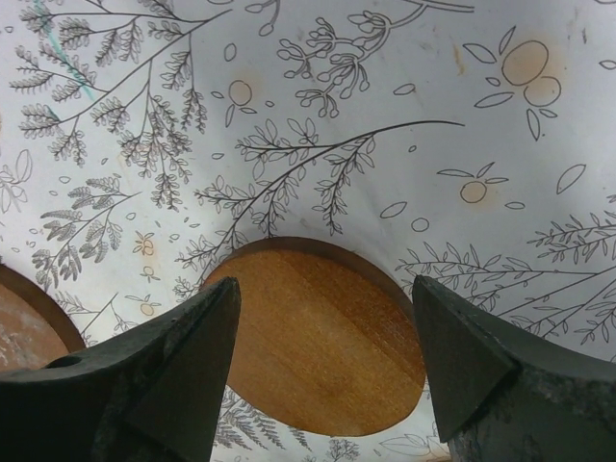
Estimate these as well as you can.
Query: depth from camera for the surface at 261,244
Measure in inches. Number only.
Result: 6.9
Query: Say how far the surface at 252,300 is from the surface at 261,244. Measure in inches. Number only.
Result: 1.0
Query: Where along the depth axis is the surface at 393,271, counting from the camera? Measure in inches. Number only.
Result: 6.5
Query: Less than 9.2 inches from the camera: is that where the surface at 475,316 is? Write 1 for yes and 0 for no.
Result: 1
